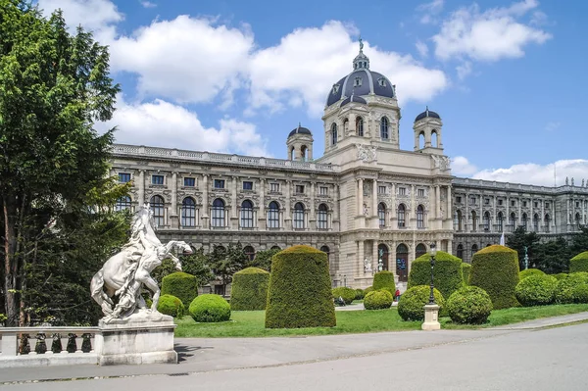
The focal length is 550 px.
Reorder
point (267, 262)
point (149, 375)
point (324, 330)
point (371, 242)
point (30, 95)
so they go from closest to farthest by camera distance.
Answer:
1. point (149, 375)
2. point (30, 95)
3. point (324, 330)
4. point (267, 262)
5. point (371, 242)

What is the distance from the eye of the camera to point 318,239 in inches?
2584

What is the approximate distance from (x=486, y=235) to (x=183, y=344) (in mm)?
68883

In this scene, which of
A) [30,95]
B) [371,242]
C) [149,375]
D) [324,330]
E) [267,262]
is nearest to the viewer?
[149,375]

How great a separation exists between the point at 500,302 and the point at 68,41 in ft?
76.6

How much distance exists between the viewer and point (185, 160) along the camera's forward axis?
5800cm

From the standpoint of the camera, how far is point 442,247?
7150 cm

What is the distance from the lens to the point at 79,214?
776 inches

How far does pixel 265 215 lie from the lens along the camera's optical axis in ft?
206

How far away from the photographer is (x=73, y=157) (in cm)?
1747

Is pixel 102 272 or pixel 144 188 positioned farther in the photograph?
pixel 144 188

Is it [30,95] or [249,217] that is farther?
[249,217]

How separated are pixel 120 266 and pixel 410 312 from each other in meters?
15.0

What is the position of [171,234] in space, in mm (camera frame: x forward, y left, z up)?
(56469, 12437, -3996)

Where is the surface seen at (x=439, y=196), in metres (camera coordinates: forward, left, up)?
(72.12, -18.95, -0.13)

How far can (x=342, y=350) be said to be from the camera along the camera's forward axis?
17422 mm

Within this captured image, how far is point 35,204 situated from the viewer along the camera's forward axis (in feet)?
63.1

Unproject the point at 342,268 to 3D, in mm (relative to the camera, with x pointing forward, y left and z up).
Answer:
(66062, -5785, -8765)

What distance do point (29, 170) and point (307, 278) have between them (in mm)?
11905

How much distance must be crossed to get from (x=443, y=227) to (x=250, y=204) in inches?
1031

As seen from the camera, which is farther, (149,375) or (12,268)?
(12,268)

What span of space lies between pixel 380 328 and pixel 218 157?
132 ft

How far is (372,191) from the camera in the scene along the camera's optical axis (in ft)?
217
